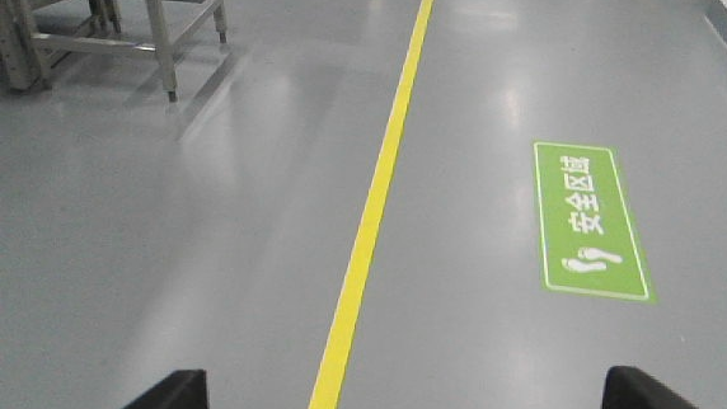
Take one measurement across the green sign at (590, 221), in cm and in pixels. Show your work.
Real size ≈ 29.2 cm
Opposite edges: (540, 225), (632, 219)
Size in the image = √((632 − 540)² + (225 − 219)²) = 92 px
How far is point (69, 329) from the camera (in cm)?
144.5
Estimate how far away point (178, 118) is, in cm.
219.7
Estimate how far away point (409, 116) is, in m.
2.319
